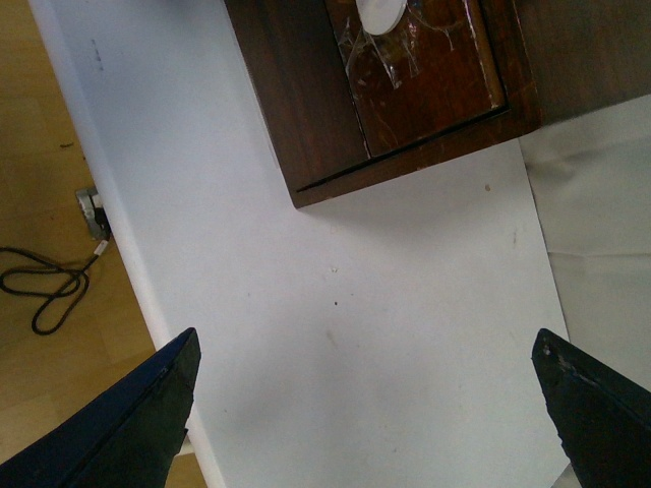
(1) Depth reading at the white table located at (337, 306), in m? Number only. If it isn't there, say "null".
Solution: 0.353
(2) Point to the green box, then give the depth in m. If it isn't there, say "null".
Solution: null
